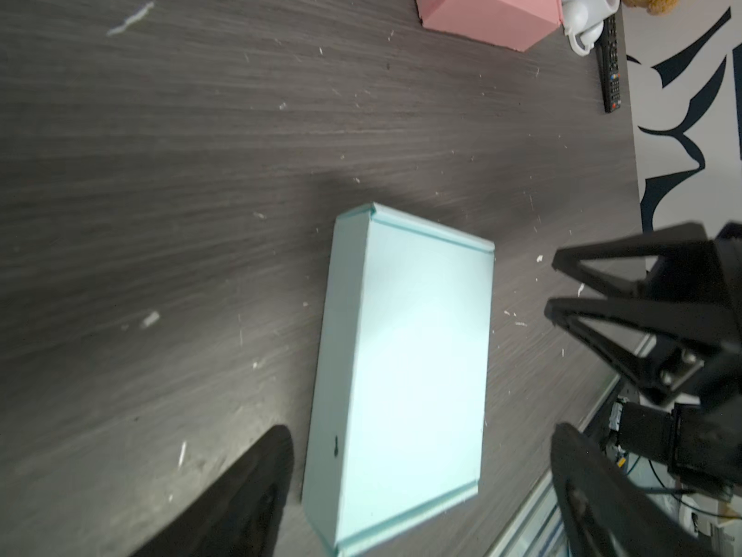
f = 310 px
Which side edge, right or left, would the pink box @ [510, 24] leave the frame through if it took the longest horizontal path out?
Left

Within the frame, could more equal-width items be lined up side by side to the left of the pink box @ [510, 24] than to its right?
Yes

